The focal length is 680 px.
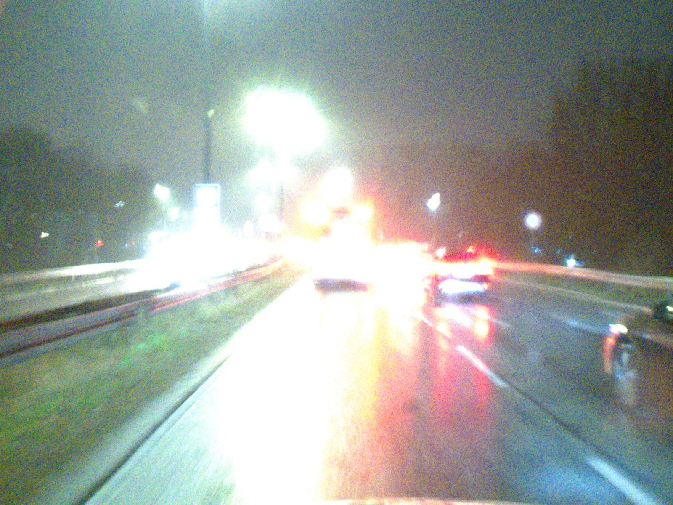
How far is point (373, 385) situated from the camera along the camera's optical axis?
7941 millimetres

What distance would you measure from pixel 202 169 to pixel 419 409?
12107 millimetres

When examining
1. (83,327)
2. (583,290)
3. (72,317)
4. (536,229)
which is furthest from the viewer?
(536,229)

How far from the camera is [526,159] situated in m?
47.9

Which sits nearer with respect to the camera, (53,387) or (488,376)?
(53,387)

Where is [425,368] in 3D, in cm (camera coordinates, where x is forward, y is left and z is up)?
(916, -121, -149)

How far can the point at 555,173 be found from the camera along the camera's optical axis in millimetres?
44929

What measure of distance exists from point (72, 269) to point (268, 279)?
1652 centimetres

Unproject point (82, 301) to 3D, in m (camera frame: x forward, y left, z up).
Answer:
(9.78, 3.59, -0.65)

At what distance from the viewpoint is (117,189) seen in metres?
59.1

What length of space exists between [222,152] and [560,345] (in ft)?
32.6

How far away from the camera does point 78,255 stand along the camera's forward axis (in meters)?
39.9

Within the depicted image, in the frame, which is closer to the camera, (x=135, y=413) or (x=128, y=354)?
(x=135, y=413)

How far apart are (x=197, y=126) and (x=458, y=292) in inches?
356

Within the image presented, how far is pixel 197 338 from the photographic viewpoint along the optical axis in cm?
1159

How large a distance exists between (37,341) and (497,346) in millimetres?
7213

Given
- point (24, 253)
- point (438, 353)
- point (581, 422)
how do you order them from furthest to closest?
point (24, 253) > point (438, 353) > point (581, 422)

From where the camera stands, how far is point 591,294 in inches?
933

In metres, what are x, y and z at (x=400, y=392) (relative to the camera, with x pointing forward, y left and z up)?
(7.53, -0.71, -1.48)

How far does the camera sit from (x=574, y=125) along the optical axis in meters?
59.7

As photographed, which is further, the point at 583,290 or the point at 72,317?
the point at 583,290

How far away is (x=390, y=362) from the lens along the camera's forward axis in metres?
9.55

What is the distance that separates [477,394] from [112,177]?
57.5 m
